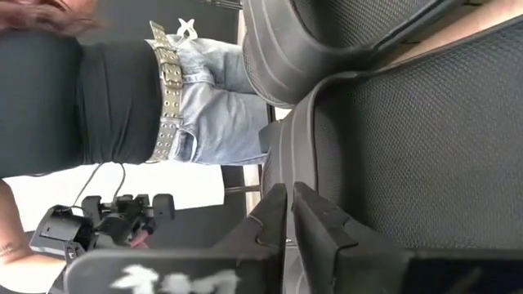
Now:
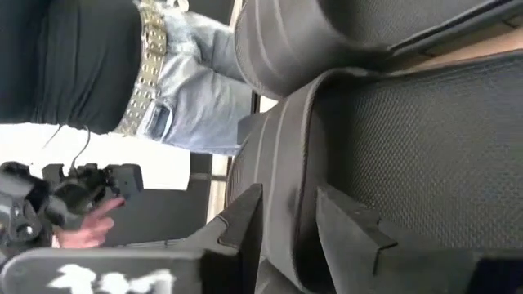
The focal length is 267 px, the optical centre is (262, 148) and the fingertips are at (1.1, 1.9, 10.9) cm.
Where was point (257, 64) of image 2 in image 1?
[265, 80]
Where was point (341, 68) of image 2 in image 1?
[333, 75]
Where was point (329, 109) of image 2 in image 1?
[334, 108]
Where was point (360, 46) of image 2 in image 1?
[347, 51]
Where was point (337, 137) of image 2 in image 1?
[345, 134]
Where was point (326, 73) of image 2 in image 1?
[321, 82]
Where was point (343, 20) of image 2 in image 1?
[330, 26]
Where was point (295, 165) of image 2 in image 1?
[308, 165]
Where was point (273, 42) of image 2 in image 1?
[274, 60]
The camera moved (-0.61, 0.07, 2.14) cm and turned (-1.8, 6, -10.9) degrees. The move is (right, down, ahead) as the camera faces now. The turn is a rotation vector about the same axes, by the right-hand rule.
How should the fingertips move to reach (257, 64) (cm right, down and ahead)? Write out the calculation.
Same point in image 1: (265, 80)
Lens distortion: small
Corrected for the turn = (265, 80) rotated by (1.8, -6, 10.9) degrees = (251, 70)
Shift in x = 251 - 257 = -6 px, too small to triangulate
Depth ≈ 18.6 cm
Right of the camera = (x - centre x) × depth / focal length = (257 - 262) × 18.6 / 267 = -0.3 cm
Down from the camera = (y - centre y) × depth / focal length = (64 - 148) × 18.6 / 267 = -5.9 cm
From the fingertips = (right, down, depth) - fingertips = (-0.3, -5.9, 18.6) - (1.1, 1.9, 10.9) = (-1.4, -7.8, 7.7) cm
Between the fingers? no
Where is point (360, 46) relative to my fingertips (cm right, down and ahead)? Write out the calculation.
Same point in image 1: (347, 51)
Lens distortion: small
Corrected for the turn = (347, 51) rotated by (1.8, -6, 10.9) degrees = (335, 60)
Shift in x = 335 - 360 = -25 px
Pixels from centre = 335 - 262 = 73 px
Depth = (focal length × move right - pixels from centre × move ahead) / shift = (267 × (-0.61) - 73 × 2.14) / (-25) = (-162.87 - 156.22) / (-25) = -319.09 / (-25) = 12.8 cm
Right of the camera = (x - centre x) × depth / focal length = (360 - 262) × 12.8 / 267 = 4.7 cm
Down from the camera = (y - centre y) × depth / focal length = (46 - 148) × 12.8 / 267 = -4.9 cm
From the fingertips = (right, down, depth) - fingertips = (4.7, -4.9, 12.8) - (1.1, 1.9, 10.9) = (3.6, -6.8, 1.9) cm
Between the fingers? no
